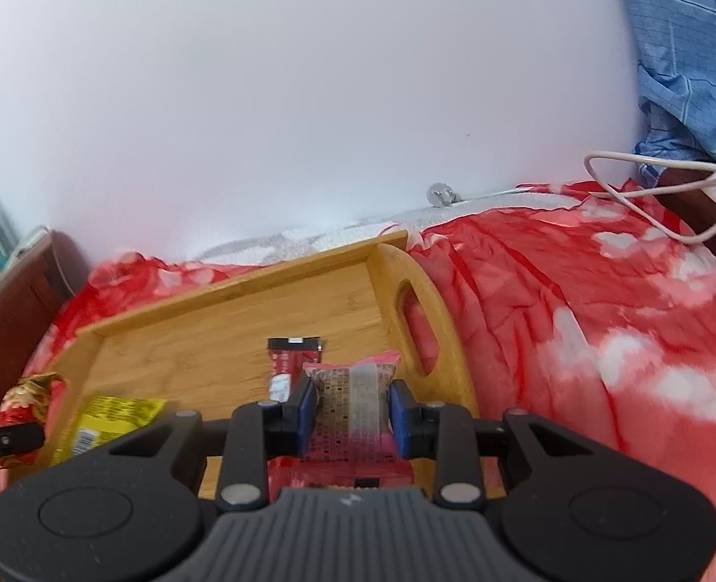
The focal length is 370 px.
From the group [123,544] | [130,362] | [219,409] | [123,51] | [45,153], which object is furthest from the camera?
[45,153]

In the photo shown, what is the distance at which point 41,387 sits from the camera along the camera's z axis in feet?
0.83

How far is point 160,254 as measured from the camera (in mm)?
560

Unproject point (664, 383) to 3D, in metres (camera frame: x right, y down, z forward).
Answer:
(0.190, 0.056, 0.170)

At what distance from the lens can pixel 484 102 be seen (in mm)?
410

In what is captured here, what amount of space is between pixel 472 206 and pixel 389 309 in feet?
0.76

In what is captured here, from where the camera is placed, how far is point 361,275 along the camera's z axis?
0.32 metres

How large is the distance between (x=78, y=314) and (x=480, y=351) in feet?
1.86

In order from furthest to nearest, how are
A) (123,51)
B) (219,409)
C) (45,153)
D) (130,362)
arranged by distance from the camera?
(45,153) → (123,51) → (130,362) → (219,409)

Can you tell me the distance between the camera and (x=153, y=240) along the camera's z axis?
54.3 centimetres

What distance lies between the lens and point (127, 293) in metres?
0.47

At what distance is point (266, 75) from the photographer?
0.40 meters

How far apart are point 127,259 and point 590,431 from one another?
65.0cm

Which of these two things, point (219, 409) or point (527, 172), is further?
point (527, 172)

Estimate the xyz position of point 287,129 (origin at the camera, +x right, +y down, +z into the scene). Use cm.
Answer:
(-8.9, -20.6, 44.4)

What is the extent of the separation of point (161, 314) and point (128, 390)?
0.306 ft

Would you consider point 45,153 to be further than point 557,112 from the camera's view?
Yes

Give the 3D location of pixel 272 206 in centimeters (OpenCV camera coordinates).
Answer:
(-12.0, -11.8, 51.0)

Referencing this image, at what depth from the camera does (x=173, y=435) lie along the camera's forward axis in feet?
0.24

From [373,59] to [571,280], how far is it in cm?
32.9

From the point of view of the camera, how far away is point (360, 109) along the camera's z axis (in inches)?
16.82

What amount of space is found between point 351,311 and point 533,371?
14.1cm

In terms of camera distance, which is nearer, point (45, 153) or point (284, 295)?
point (284, 295)
